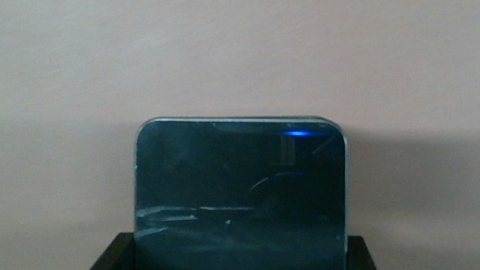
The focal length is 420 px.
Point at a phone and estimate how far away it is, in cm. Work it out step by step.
Position in the image: (241, 197)
Opposite edges: (135, 237), (345, 237)
Size in the image = 345 − 135 = 210 px
True size ≈ 7.2 cm
Distance from the camera = focal length × true size ÷ size in the image = 420 × 7.2 ÷ 210 = 14.4 cm
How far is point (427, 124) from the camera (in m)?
0.178
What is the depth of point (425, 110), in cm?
17.8
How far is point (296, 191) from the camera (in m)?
0.144
